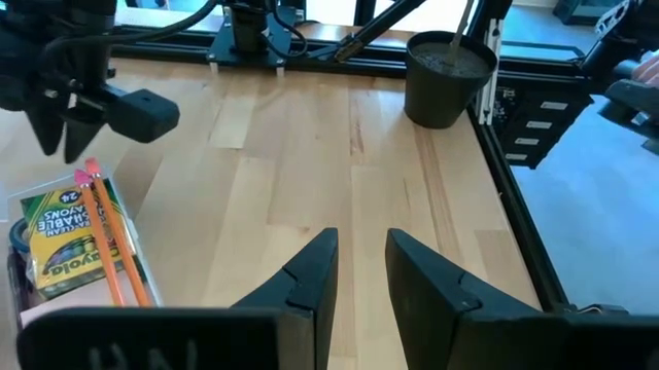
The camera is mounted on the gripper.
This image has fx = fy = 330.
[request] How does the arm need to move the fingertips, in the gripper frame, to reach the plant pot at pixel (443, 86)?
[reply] 12.8cm right, 3.3cm up, 34.2cm forward
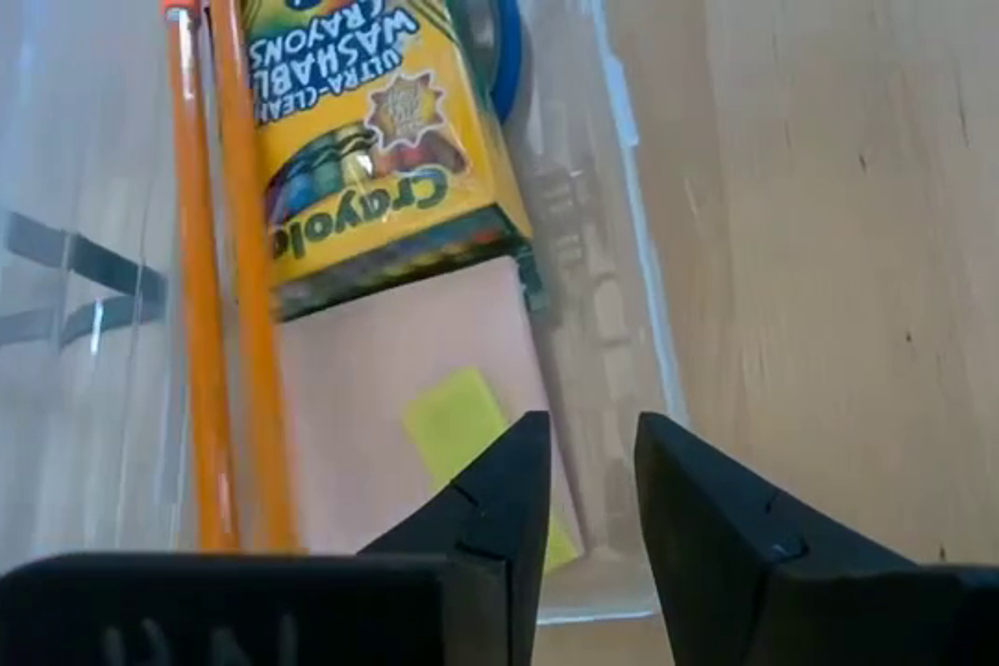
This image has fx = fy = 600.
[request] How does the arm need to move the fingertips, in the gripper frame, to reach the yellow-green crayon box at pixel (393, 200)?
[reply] 4.5cm left, 3.7cm up, 4.9cm forward
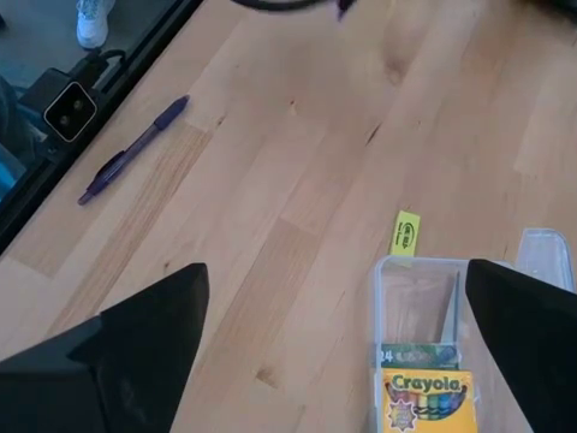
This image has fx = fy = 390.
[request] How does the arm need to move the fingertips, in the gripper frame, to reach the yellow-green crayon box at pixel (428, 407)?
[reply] 8.4cm right, 17.8cm down, 12.3cm forward
